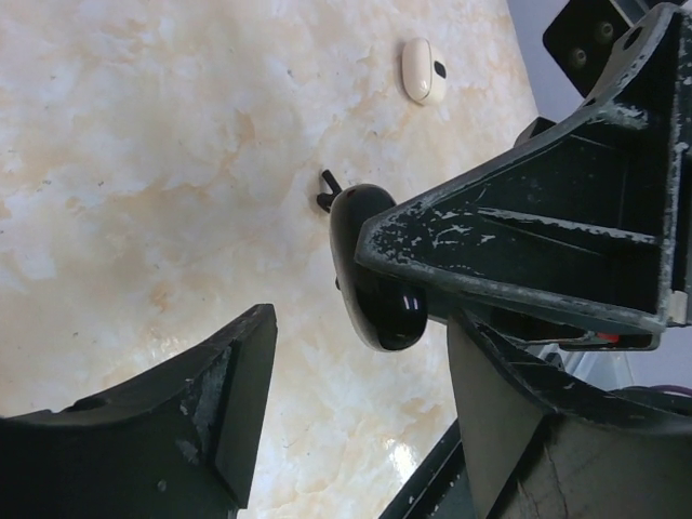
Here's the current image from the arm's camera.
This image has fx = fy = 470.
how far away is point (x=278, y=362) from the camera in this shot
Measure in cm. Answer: 28.3 centimeters
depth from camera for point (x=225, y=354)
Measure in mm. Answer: 101 millimeters
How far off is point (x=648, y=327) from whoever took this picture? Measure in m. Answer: 0.115 meters
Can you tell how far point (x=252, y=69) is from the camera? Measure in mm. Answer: 292 millimeters
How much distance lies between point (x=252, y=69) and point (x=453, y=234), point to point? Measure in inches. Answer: 8.5 inches
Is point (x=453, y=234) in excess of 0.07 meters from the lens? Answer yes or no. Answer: yes
